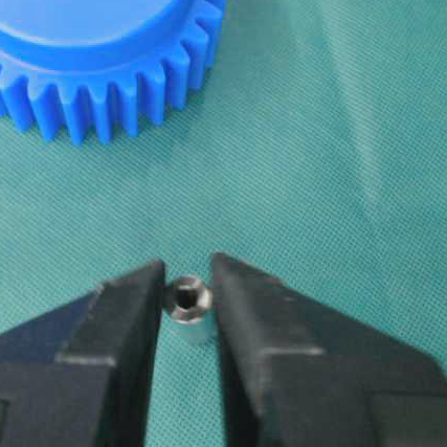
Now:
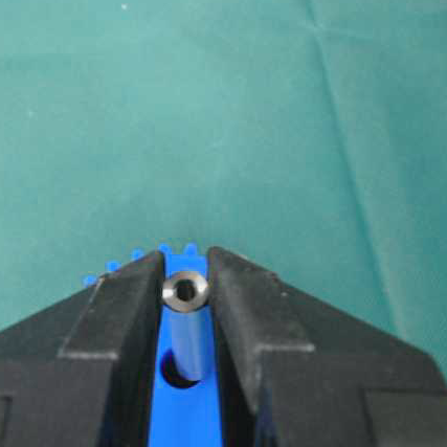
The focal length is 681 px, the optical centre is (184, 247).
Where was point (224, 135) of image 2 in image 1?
out of view
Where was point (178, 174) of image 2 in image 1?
out of view
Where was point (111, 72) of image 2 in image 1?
out of view
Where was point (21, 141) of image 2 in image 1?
out of view
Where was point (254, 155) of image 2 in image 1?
out of view
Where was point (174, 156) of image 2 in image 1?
out of view
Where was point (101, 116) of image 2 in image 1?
out of view
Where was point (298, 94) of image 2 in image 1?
out of view
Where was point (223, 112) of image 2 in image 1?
out of view
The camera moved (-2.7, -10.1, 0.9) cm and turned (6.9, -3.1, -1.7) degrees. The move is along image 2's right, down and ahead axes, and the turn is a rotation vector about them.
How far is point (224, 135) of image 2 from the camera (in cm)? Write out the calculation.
Match in image 1: out of view, so can't triangulate
Depth ≈ 22.5 cm
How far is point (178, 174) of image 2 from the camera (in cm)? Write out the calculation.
Match in image 1: out of view, so can't triangulate
Depth ≈ 22.1 cm
